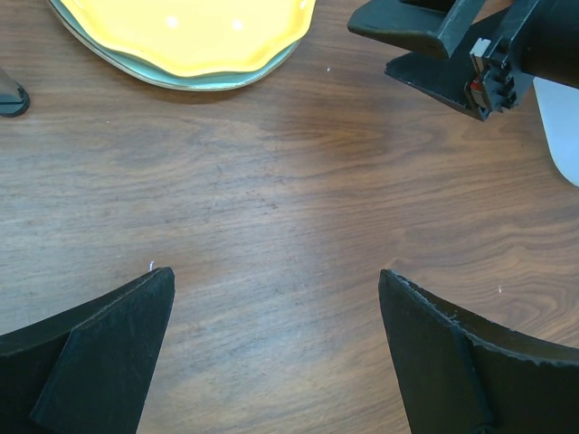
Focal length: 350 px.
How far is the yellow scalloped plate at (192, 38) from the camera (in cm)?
23.0
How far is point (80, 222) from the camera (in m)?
0.24
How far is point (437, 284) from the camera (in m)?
0.34
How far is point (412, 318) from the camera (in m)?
0.11
